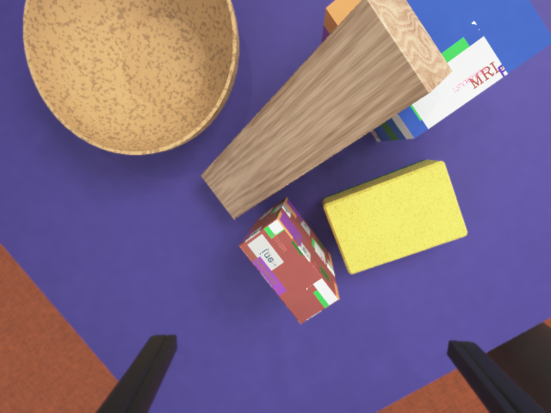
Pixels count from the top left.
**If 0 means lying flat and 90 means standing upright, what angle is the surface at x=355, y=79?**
roughly 41°

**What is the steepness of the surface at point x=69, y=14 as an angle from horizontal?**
roughly 60°

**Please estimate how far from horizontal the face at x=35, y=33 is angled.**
roughly 85°

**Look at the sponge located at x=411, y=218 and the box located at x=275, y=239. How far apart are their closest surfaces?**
roughly 1.1cm

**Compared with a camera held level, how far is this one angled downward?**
roughly 78°

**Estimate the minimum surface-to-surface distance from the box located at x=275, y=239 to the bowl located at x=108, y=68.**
roughly 8.6cm

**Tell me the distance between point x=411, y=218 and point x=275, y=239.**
roughly 12.4cm

